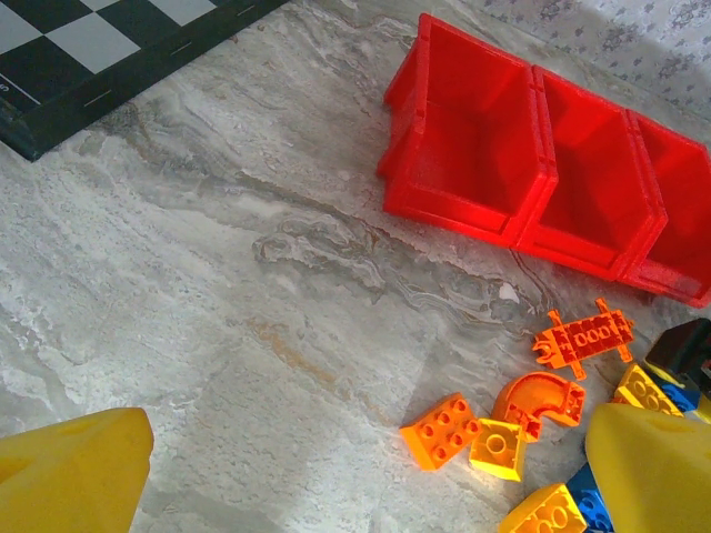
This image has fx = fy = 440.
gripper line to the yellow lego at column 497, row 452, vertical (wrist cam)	17 cm down
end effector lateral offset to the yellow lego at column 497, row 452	9 cm to the right
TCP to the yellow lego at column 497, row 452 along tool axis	15 cm
